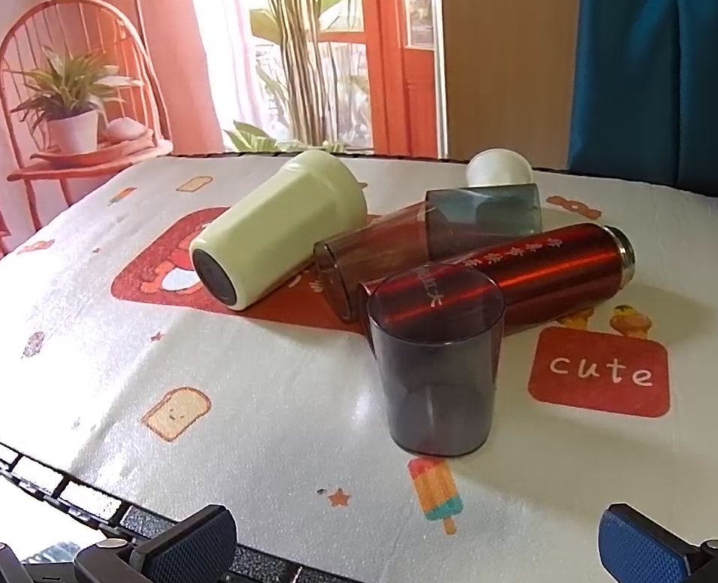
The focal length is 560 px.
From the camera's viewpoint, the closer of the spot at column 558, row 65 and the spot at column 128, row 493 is the spot at column 128, row 493.
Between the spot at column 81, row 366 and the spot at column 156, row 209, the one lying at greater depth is the spot at column 156, row 209.
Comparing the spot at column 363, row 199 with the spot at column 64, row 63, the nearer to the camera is the spot at column 363, row 199.
